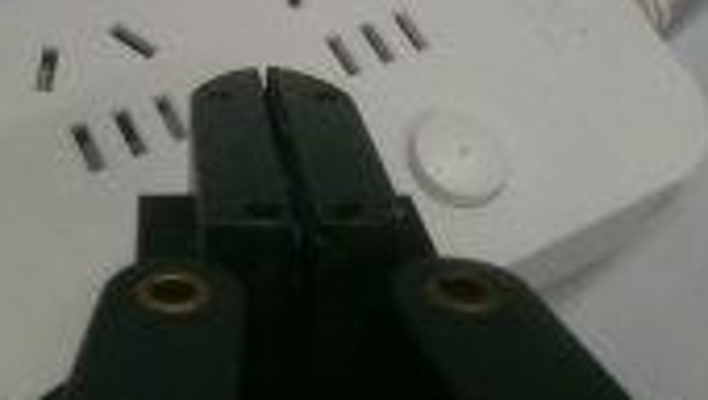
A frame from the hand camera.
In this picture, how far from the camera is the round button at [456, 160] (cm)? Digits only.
13.4
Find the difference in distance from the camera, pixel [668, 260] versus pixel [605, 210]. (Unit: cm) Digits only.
3.8
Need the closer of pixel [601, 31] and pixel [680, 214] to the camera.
pixel [601, 31]
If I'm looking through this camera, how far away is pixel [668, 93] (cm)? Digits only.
15.2
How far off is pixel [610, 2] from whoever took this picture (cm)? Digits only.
15.8
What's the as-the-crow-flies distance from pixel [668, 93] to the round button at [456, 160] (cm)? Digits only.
4.0
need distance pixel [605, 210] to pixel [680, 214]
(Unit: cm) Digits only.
4.9
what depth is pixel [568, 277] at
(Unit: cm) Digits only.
17.0
